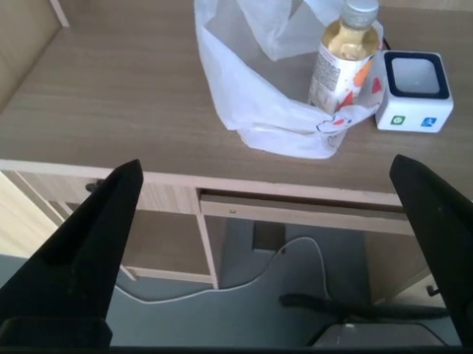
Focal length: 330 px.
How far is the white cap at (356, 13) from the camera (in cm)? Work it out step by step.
Actual span ≈ 3.7 cm
Edges: (342, 13), (376, 13)
Span in the image = 376 - 342 = 34 px
Distance = focal length * actual span / span in the image = 330 * 3.7 / 34 = 35.9 cm
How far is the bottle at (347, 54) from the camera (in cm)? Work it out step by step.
Actual span ≈ 6.5 cm
Edges: (321, 44), (371, 63)
Span in the image = sqrt((371 - 321)^2 + (63 - 44)^2) = 53 px
Distance = focal length * actual span / span in the image = 330 * 6.5 / 53 = 40.5 cm
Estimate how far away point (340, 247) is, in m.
1.13
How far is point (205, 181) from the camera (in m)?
0.45
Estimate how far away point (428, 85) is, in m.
0.47
